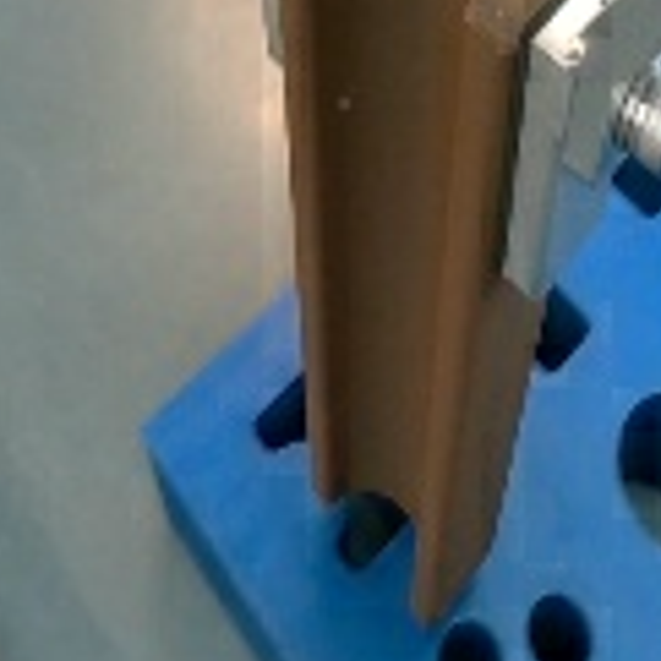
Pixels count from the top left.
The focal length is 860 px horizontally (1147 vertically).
Operator: Work out how far pixel (79, 630) is from the camera's viewpoint. Answer in m. Answer in JSON.
Robot: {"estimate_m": 0.288}
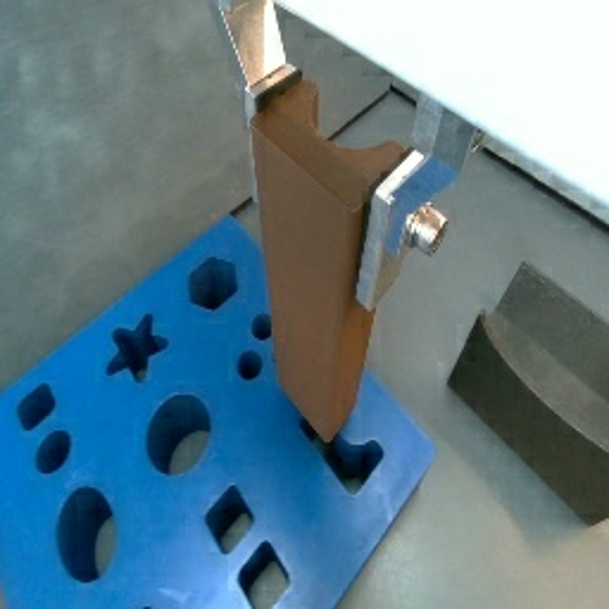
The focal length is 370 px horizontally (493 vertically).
Operator: Work out how far pixel (77, 534) is from the camera's viewpoint. Answer in m. Answer in JSON.
Robot: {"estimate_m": 0.235}
